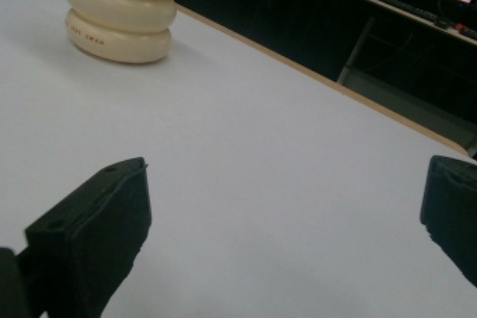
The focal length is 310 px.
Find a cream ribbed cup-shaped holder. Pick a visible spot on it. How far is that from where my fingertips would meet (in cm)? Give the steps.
Where the fingertips would meet: pixel (283, 167), depth ≈ 11.2 cm
Cream ribbed cup-shaped holder: pixel (122, 13), depth ≈ 27.5 cm
Forward = object depth - fingertip depth = 27.5 - 11.2 = 16.3 cm
Right of the fingertips ≈ -13.3 cm
Down from the fingertips ≈ -13.1 cm
Distance = √(forward² + right² + down²) = √(16.3² + (-13.3)² + (-13.1)²) = 24.8 cm
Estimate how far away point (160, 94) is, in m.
0.286
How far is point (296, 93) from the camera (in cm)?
39.1
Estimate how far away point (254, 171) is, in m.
0.240
